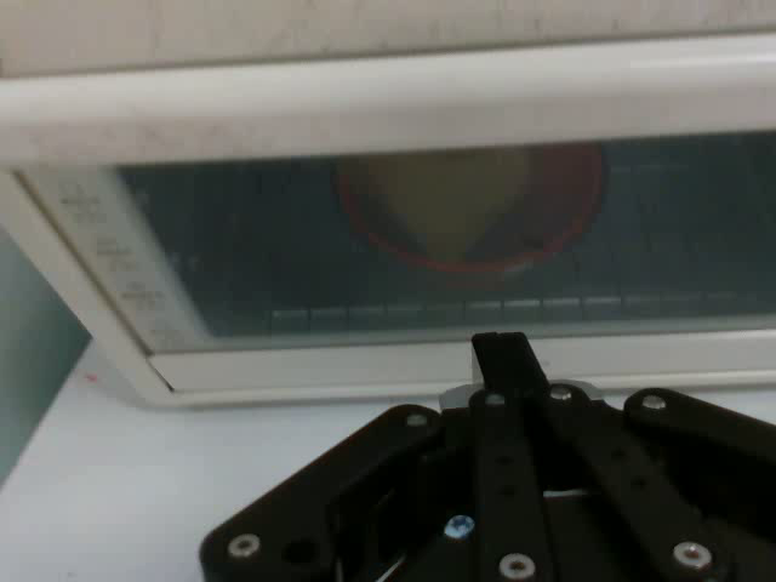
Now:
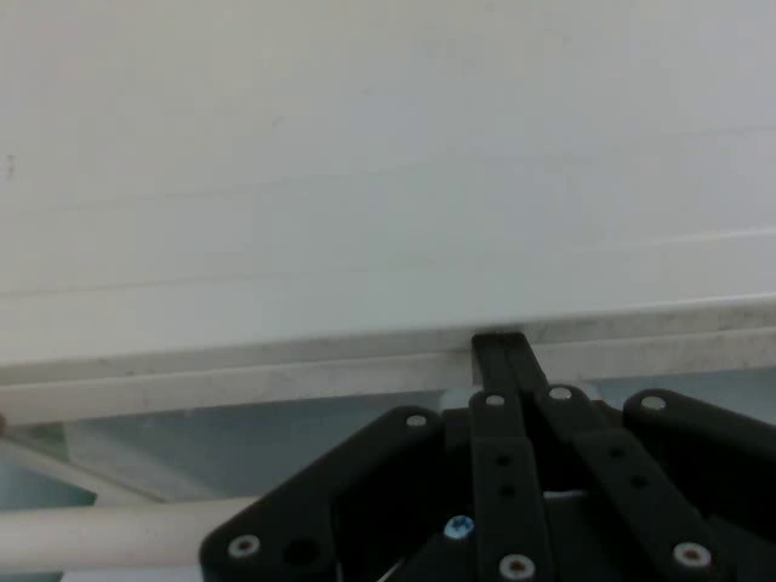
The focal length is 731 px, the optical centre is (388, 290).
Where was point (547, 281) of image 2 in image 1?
out of view
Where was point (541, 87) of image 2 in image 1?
out of view
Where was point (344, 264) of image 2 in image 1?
out of view
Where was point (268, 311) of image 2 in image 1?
out of view
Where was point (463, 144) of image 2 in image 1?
out of view
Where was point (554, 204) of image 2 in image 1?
out of view
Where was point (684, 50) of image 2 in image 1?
out of view
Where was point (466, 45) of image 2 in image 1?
out of view
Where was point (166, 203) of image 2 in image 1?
out of view
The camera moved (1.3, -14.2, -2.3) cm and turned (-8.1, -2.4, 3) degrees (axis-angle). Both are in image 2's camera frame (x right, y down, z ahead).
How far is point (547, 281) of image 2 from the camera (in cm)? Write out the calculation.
Same point in image 1: out of view, so can't triangulate
Estimated depth ≈ 20.3 cm
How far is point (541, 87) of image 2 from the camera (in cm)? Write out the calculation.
Same point in image 1: out of view, so can't triangulate
Estimated depth ≈ 23.5 cm
